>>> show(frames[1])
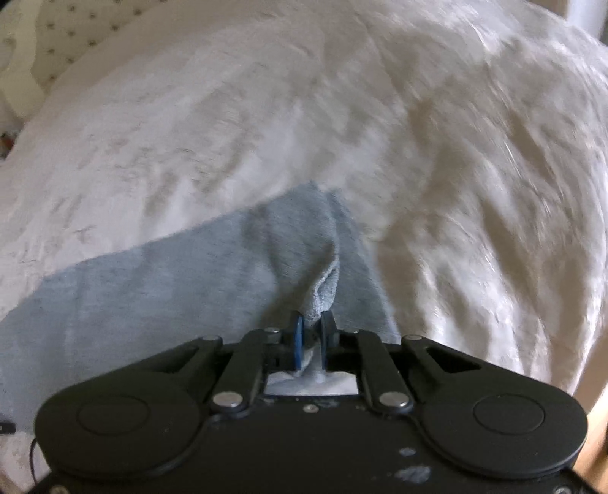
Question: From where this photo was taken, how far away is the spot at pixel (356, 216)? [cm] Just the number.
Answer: 20.0

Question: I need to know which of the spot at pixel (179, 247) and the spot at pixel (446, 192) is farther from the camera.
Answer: spot at pixel (179, 247)

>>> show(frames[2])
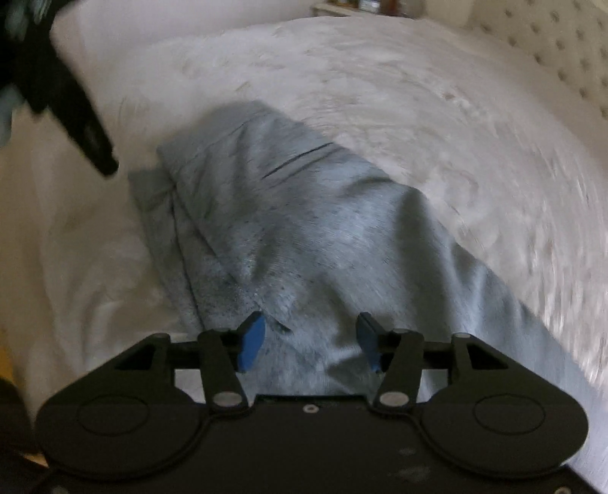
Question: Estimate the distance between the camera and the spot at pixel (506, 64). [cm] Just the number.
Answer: 74.0

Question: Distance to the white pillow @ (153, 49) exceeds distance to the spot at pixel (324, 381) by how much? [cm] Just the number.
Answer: 22.4

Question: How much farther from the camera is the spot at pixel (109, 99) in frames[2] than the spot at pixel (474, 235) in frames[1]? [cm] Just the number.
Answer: 9.8

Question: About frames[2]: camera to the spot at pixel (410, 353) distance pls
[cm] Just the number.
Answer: 7.9

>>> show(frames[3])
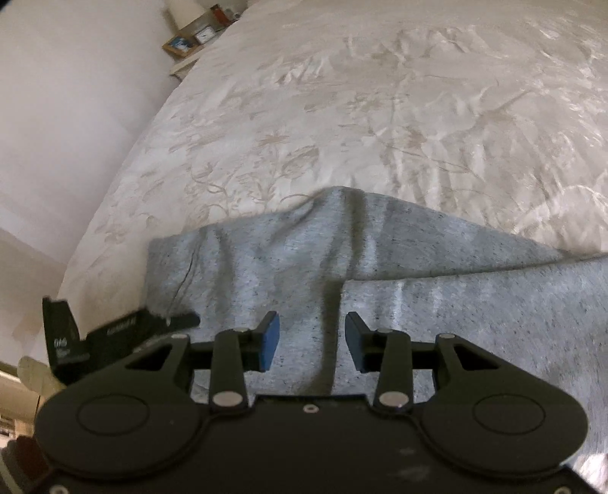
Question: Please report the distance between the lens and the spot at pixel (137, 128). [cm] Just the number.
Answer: 133.1

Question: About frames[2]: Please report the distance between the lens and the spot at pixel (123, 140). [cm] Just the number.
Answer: 22.5

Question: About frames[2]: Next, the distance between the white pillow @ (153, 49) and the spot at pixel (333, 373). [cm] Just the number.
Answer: 61.2

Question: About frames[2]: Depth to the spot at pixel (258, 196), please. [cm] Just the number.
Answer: 19.4

